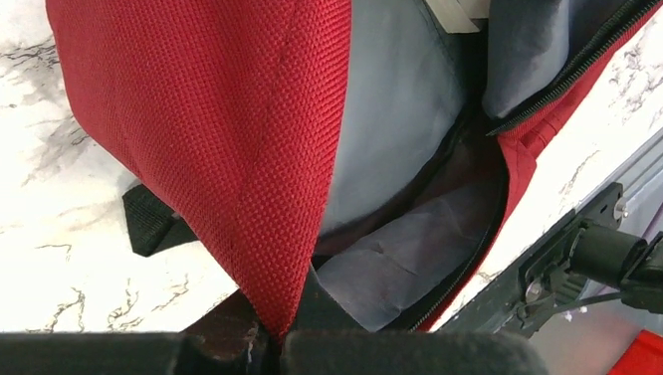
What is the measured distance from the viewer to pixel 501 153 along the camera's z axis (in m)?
0.291

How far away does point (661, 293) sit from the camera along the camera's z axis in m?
0.410

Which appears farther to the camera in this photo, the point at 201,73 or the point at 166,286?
the point at 166,286

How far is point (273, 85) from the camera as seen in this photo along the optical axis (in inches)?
3.28

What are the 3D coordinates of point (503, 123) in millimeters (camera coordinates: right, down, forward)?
(112, -42, 290)

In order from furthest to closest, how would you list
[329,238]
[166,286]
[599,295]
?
[599,295], [329,238], [166,286]

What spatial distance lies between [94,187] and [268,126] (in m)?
0.162

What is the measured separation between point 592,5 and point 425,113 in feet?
0.342

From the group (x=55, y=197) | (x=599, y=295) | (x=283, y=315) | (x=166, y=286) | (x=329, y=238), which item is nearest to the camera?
(x=283, y=315)

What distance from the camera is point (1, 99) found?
0.176 m

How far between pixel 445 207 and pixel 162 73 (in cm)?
22.1

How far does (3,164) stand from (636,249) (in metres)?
0.548

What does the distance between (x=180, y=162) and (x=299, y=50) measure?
0.119 feet

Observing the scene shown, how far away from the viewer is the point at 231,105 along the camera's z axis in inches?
3.48

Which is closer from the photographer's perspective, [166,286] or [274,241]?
[274,241]

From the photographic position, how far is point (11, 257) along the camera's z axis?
19.1 cm

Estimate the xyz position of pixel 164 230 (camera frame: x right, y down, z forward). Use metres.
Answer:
(-0.087, 0.022, 0.219)

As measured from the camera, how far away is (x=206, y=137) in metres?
0.091

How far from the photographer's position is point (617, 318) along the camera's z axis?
672 mm

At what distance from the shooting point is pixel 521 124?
0.966ft

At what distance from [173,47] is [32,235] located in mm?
154

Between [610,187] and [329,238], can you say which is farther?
[610,187]

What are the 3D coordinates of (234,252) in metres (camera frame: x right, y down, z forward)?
(-0.020, 0.013, 0.086)
